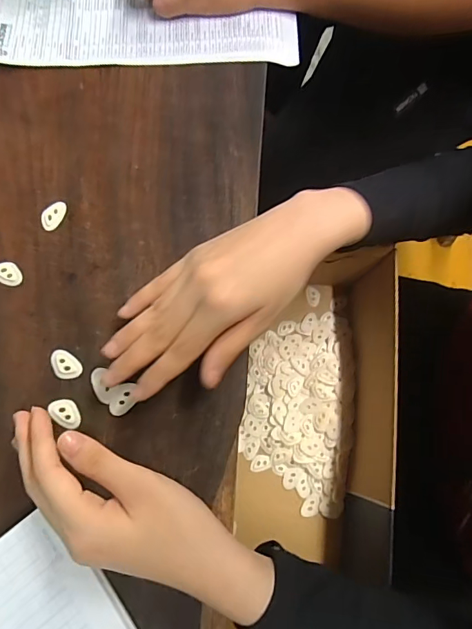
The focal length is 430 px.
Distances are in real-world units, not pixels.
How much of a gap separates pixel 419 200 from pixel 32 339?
0.333 m

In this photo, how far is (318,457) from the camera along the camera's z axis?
47.2 cm

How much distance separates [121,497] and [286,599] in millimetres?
130

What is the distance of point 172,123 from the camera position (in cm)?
37.9

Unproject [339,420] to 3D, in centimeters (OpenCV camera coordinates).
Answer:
(11.5, 11.7, 47.8)

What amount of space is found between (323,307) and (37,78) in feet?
1.248

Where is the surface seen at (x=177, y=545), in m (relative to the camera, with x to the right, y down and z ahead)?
(-0.033, 0.129, 0.242)

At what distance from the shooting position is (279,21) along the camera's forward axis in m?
0.412

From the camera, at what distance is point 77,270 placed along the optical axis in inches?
13.49

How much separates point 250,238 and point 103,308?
5.10 inches

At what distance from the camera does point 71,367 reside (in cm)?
32.3

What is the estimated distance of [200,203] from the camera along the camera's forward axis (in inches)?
13.94

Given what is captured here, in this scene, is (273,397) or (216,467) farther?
(273,397)

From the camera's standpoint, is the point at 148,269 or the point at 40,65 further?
the point at 40,65

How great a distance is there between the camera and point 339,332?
518mm

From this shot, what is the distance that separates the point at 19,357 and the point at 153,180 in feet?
0.581

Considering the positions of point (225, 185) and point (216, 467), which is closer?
point (216, 467)

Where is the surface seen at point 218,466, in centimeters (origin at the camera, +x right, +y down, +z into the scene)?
(-1.2, 10.7, 30.4)

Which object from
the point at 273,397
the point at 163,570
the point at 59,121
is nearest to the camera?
the point at 163,570

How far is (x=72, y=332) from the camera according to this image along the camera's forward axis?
331 millimetres

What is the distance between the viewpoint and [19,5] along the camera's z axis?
42.0cm

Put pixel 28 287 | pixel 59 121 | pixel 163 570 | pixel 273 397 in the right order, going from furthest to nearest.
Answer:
pixel 273 397 → pixel 59 121 → pixel 28 287 → pixel 163 570

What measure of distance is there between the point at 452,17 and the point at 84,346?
44.1cm
